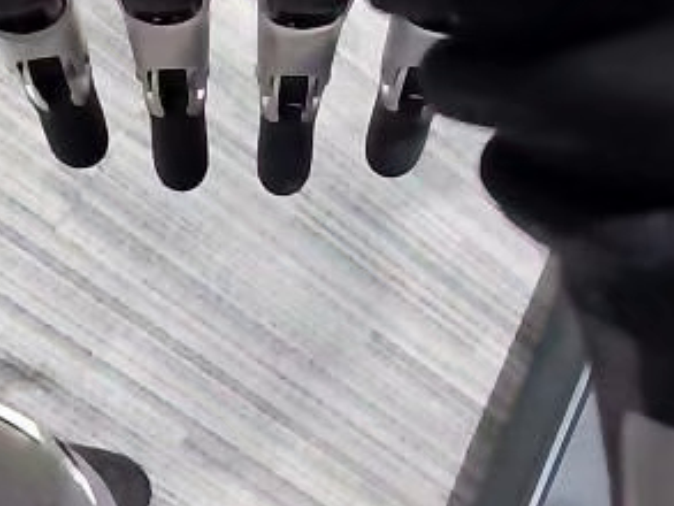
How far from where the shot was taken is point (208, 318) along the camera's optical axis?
2.046 ft

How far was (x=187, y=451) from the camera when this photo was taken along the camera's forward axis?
575 mm

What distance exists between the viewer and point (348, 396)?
26.09 inches

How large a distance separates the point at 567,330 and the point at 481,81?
0.695 m

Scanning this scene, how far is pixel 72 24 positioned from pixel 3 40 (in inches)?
0.52

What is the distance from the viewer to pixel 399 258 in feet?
2.427

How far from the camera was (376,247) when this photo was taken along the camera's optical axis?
2.401 feet

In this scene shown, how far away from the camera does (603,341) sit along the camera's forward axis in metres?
0.077

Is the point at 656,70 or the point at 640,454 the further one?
the point at 640,454

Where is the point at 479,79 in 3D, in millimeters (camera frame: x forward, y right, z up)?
(68, 13, 15)

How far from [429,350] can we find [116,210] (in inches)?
13.30

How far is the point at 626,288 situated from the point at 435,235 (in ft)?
2.312

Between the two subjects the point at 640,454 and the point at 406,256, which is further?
the point at 406,256

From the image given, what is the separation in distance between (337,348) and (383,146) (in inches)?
20.02

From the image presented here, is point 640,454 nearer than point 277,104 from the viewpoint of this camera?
Yes

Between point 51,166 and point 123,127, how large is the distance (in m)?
0.078

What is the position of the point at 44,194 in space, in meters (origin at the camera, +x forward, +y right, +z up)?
(0.594, -0.252, 0.051)

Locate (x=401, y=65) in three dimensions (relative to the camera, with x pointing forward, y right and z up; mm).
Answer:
(138, 11, 34)

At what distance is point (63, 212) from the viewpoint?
59.5cm

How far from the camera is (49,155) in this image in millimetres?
606

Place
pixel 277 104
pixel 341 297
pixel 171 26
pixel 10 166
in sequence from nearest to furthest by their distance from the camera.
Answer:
pixel 171 26 → pixel 277 104 → pixel 10 166 → pixel 341 297

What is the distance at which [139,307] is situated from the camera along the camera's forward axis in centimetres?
59.8

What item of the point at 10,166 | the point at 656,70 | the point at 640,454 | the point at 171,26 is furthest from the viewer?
the point at 10,166
